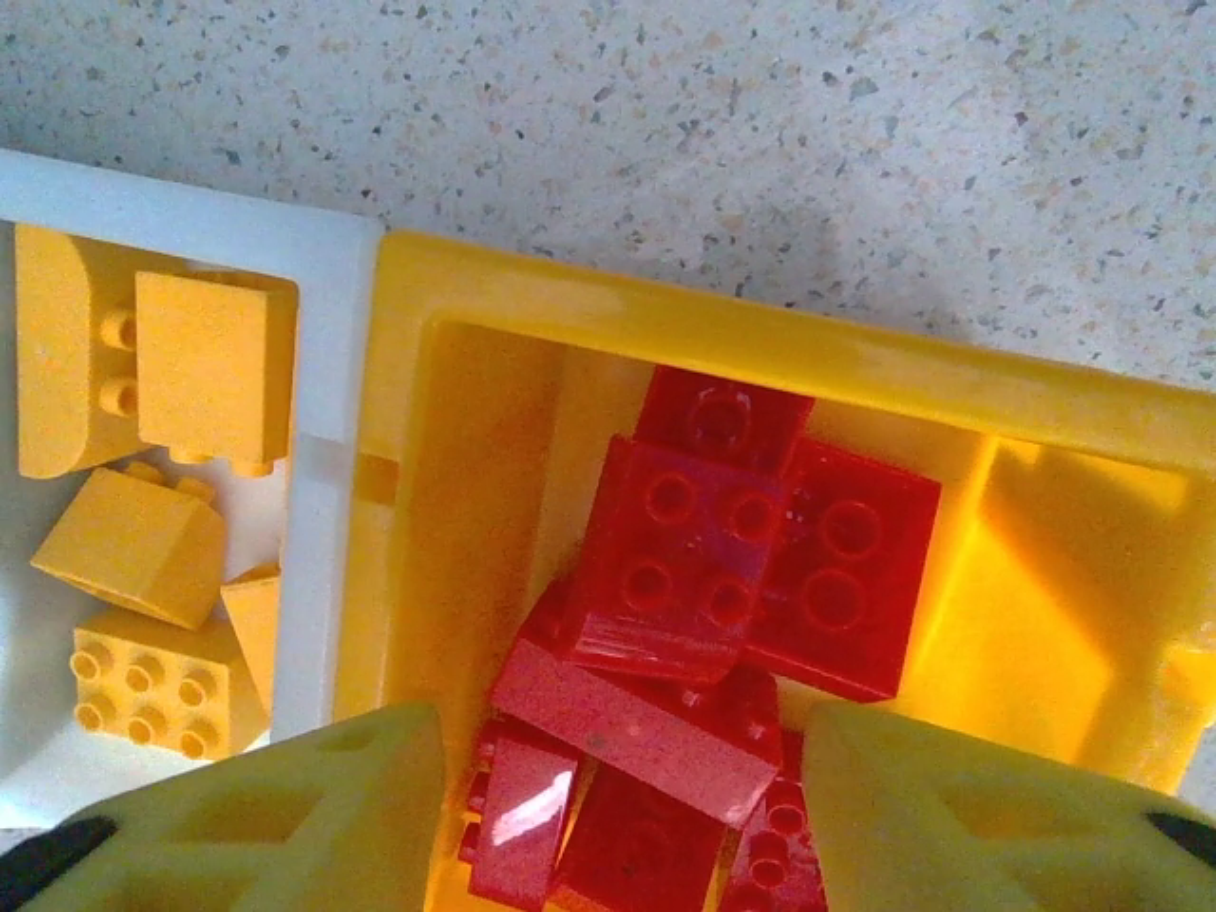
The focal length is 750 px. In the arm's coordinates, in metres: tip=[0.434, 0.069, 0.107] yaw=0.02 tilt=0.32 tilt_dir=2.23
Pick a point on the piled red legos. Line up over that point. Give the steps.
Piled red legos: at (734, 551)
Going straight down, the gripper lands at: (667, 605)
Gap right in the image ≈ 0.012 m
Gap up in the image ≈ 0.010 m
Image right, in the arm's axes = (cos(yaw), sin(yaw)) = (cos(0.02), sin(0.02)) = (1.000, 0.020)
Image up, in the arm's axes = (-sin(yaw), cos(yaw)) = (-0.020, 1.000)
Move = gap right * image right + gap up * image up = 0.012 * (1.000, 0.020) + 0.010 * (-0.020, 1.000) = (0.012, 0.010) m
New position = tip + move = (0.434, 0.069) + (0.012, 0.010) = (0.446, 0.079) m
Length of the move = sqrt(0.012^2 + 0.010^2) = 0.016 m
Already lined up (within 0.02 m)? 0.016 < 0.02, so yes
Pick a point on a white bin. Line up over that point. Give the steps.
White bin: at (339, 247)
Going straight down, the gripper lands at: (667, 605)
Gap right in the image ≈ -0.041 m
Gap up in the image ≈ 0.062 m
Image right, in the arm's axes = (cos(yaw), sin(yaw)) = (cos(0.02), sin(0.02)) = (1.000, 0.020)
Image up, in the arm's axes = (-sin(yaw), cos(yaw)) = (-0.020, 1.000)
Move = gap right * image right + gap up * image up = -0.041 * (1.000, 0.020) + 0.062 * (-0.020, 1.000) = (-0.042, 0.061) m
New position = tip + move = (0.434, 0.069) + (-0.042, 0.061) = (0.392, 0.130) m
Length of the move = sqrt((-0.042)^2 + 0.061^2) = 0.074 m
Already lined up (within 0.02 m)? 0.074 >= 0.02, so no
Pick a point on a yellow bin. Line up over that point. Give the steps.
Yellow bin: at (760, 342)
Going straight down, the gripper lands at: (667, 605)
Gap right in the image ≈ 0.016 m
Gap up in the image ≈ 0.049 m
Image right, in the arm's axes = (cos(yaw), sin(yaw)) = (cos(0.02), sin(0.02)) = (1.000, 0.020)
Image up, in the arm's axes = (-sin(yaw), cos(yaw)) = (-0.020, 1.000)
Move = gap right * image right + gap up * image up = 0.016 * (1.000, 0.020) + 0.049 * (-0.020, 1.000) = (0.015, 0.049) m
New position = tip + move = (0.434, 0.069) + (0.015, 0.049) = (0.449, 0.118) m
Length of the move = sqrt(0.015^2 + 0.049^2) = 0.051 m
Already lined up (within 0.02 m)? 0.051 >= 0.02, so no
